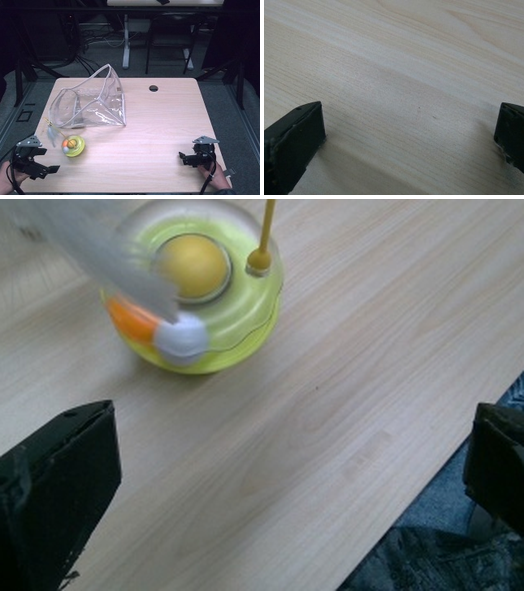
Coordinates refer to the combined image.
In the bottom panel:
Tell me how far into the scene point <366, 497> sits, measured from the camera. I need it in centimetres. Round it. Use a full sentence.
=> From where the picture was taken, point <366, 497> is about 21 centimetres away.
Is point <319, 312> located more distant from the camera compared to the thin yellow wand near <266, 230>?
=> Yes.
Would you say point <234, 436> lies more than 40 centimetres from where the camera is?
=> No.
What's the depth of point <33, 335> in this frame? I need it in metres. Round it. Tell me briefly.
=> Along the camera's viewing axis, point <33, 335> is 0.20 metres out.
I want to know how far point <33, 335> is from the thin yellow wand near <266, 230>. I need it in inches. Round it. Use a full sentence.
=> The vector from point <33, 335> to the thin yellow wand near <266, 230> has a length of 6 inches.
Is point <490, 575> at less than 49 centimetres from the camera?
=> Yes.
